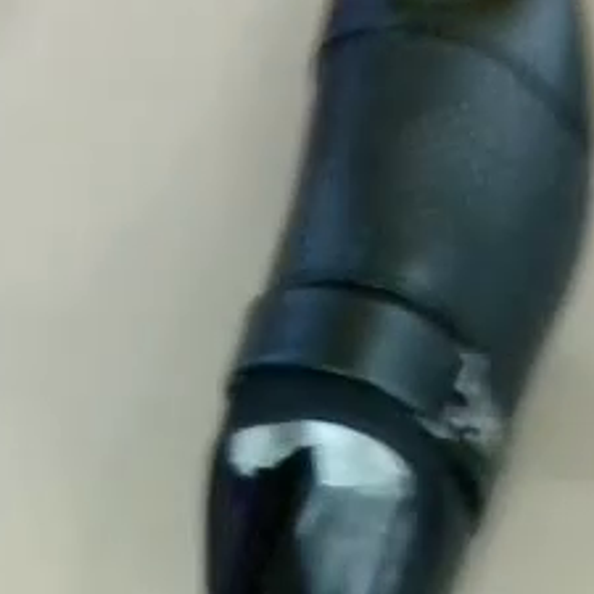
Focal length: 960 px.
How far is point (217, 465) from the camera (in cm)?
24.6
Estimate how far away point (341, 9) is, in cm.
25.8
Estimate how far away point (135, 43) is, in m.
0.323
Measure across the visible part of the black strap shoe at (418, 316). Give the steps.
Real size ≈ 7.8 cm
Edges: (272, 278), (540, 349)
Apparent size = sqrt((540 - 272)^2 + (349 - 278)^2) = 277 px
